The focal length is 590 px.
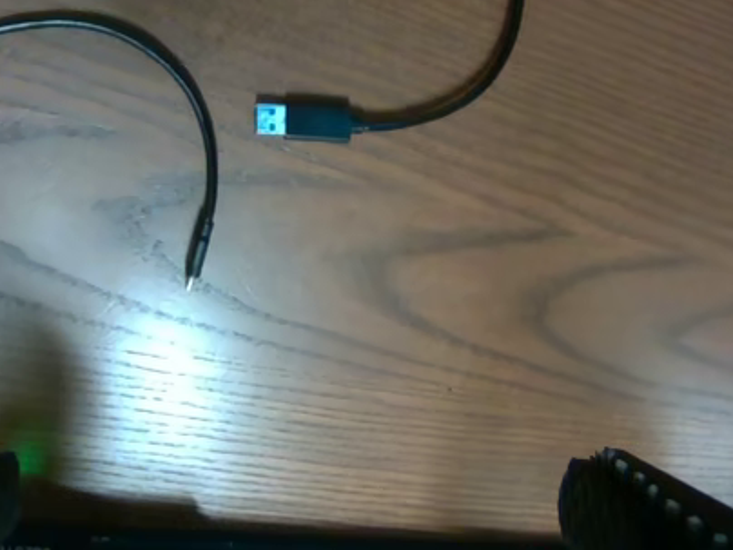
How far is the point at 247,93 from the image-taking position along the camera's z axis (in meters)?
0.232

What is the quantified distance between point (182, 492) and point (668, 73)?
0.314 metres

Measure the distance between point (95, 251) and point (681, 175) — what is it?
285mm

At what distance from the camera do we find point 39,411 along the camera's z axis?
258 millimetres

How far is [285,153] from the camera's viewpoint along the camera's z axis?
24.6cm

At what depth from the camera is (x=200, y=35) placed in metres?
0.218

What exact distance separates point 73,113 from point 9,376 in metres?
0.123

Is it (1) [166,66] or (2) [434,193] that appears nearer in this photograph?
(1) [166,66]

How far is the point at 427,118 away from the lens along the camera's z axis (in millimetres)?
259

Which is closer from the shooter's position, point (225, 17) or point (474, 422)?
point (225, 17)

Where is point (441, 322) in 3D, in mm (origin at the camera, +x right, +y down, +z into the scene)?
(37, 24, 306)

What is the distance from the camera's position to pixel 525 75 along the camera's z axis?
0.267 m

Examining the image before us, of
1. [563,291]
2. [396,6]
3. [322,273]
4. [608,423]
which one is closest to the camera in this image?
[396,6]

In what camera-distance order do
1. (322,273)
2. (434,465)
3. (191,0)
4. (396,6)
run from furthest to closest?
1. (434,465)
2. (322,273)
3. (396,6)
4. (191,0)

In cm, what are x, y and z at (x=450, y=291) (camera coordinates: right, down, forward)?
(4.1, 0.8, 30.0)

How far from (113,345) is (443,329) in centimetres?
16.2

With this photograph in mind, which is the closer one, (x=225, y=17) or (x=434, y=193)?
(x=225, y=17)

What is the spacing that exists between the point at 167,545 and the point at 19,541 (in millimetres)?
72

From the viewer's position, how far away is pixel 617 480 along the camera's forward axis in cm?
9.2

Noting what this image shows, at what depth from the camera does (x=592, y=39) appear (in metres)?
0.270

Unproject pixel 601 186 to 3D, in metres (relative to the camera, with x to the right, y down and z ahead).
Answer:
(0.113, -0.043, 0.302)

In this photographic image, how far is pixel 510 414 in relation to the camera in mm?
347

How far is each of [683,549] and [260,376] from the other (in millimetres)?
229
